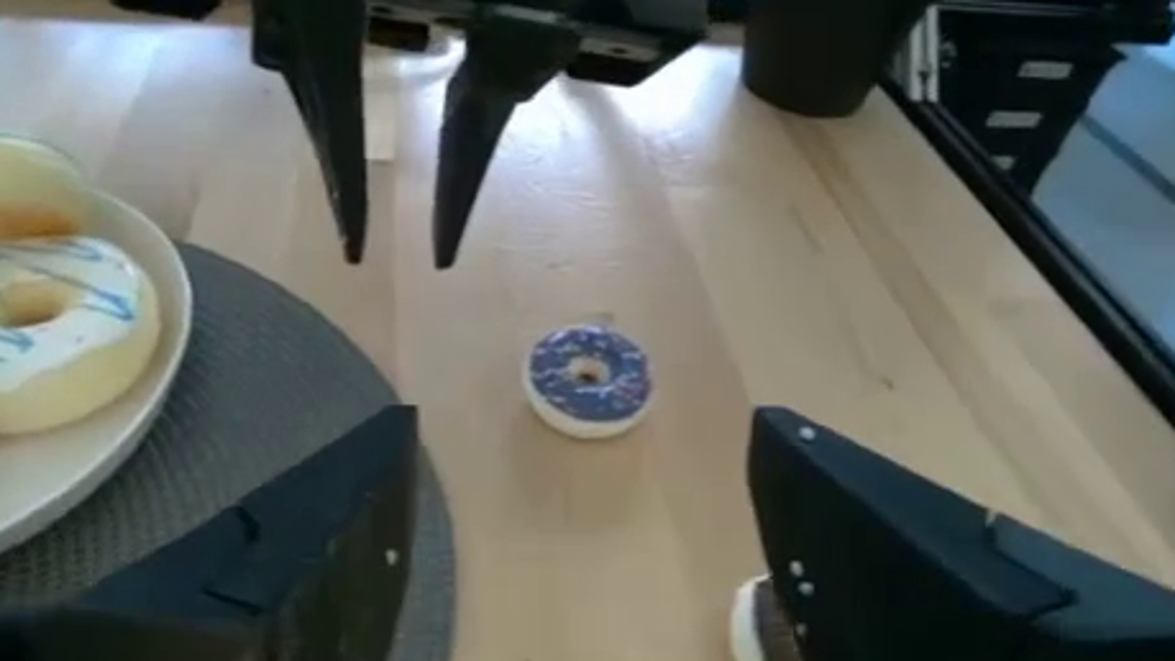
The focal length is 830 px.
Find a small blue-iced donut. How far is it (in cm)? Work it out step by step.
Position in the image: (590, 385)
Opposite edges: (526, 381), (651, 381)
Span in the image = 651 - 526 = 125 px
True span ≈ 4.8 cm
Depth = focal length · true span / span in the image = 830 · 4.8 / 125 = 31.9 cm
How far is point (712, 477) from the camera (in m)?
0.302
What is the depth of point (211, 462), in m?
0.282
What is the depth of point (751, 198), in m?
0.439
